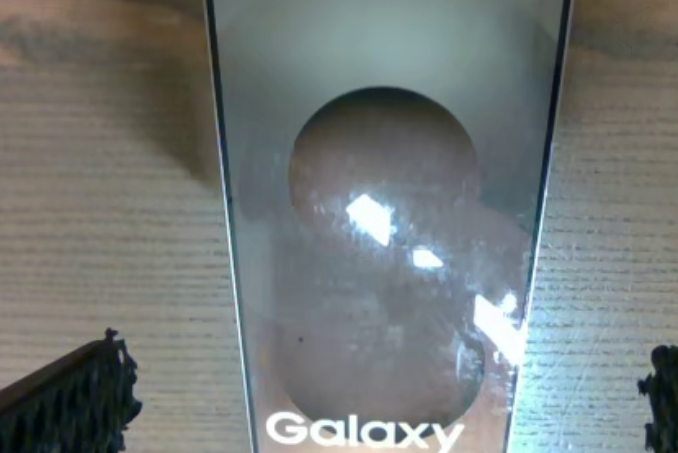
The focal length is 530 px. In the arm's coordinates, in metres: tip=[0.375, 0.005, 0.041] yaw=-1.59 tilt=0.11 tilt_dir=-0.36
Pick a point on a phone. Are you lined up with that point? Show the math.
Phone: at (386, 203)
Going straight down, the gripper lands at: (393, 264)
Gap right in the image ≈ -0.001 m
Gap up in the image ≈ 0.016 m
Image right, in the arm's axes = (cos(yaw), sin(yaw)) = (cos(-1.59), sin(-1.59)) = (-0.019, -1.000)
Image up, in the arm's axes = (-sin(yaw), cos(yaw)) = (1.000, -0.019)
Move = gap right · image right + gap up · image up = -0.001 · (-0.019, -1.000) + 0.016 · (1.000, -0.019) = (0.016, 0.001) m
New position = tip + move = (0.375, 0.005) + (0.016, 0.001) = (0.391, 0.006) m
Length of the move = √(0.016² + 0.001²) = 0.016 m
Lined up (within 0.02 m)? 0.016 < 0.02, so yes
